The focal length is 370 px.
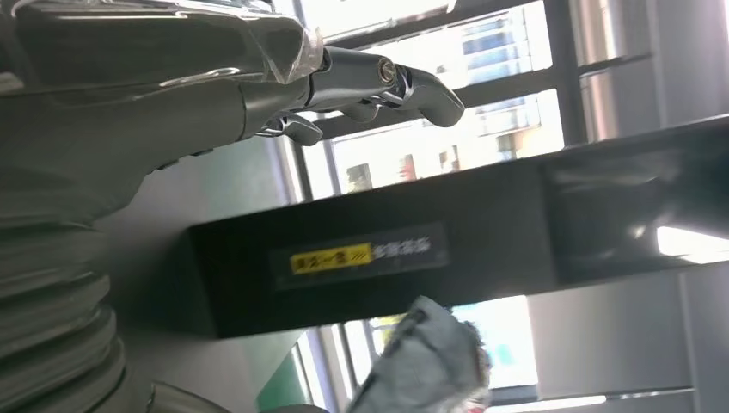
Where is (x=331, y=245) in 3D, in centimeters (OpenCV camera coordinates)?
(-3.8, 4.2, 43.6)

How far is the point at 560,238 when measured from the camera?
39.2 cm

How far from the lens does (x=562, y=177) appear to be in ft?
1.260

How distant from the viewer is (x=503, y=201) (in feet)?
1.291

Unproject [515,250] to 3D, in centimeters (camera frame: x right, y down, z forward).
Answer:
(16.2, 4.4, 39.9)

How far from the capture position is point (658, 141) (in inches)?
14.65

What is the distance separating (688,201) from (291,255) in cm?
42.6

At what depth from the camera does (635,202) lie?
38.0 cm

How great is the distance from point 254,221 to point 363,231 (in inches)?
5.33

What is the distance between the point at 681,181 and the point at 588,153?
95mm

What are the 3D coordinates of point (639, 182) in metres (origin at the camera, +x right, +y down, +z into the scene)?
(0.281, -0.027, 0.377)

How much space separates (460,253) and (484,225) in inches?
1.56

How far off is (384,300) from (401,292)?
0.023m

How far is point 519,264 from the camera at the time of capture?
1.315ft

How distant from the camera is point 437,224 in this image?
40.7 centimetres

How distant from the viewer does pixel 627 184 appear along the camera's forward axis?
377 mm

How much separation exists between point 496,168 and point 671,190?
175mm

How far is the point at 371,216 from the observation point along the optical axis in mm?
419
